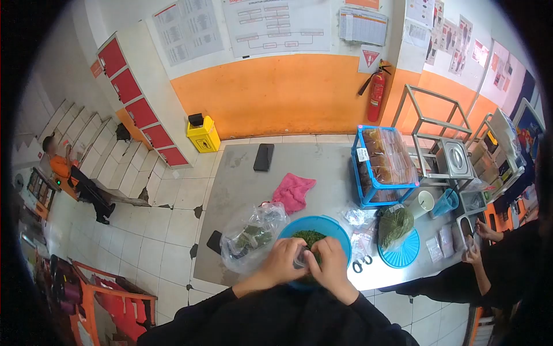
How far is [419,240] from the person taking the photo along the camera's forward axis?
532 mm

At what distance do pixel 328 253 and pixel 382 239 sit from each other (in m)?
0.350

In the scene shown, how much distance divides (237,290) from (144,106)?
1.604 metres

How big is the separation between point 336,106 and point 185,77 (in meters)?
1.618

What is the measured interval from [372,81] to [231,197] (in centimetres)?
156.5

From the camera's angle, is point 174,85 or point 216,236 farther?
point 174,85

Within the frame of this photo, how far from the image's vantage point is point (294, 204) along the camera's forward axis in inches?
27.06

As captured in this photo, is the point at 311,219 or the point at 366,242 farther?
the point at 366,242

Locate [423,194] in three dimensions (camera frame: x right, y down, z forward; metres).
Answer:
(0.569, 0.082, 0.527)

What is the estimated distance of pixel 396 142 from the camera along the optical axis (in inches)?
23.83

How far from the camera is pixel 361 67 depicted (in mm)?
1281

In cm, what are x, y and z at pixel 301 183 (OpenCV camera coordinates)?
(8.8, 4.1, 74.7)

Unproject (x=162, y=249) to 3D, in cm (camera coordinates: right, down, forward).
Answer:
(-124.1, 78.6, 142.6)

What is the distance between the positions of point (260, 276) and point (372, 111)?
182.2 centimetres

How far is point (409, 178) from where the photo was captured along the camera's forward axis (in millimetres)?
489

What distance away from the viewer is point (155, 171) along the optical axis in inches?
71.08

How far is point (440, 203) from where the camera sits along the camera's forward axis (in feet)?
1.674

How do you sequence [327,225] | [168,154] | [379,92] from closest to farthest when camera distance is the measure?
[327,225] → [379,92] → [168,154]

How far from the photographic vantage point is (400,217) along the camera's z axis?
1.685 ft

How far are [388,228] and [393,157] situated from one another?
264 mm

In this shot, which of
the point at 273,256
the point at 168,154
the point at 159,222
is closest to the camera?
the point at 273,256

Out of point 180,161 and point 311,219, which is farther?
point 180,161

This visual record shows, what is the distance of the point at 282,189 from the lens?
0.732 metres
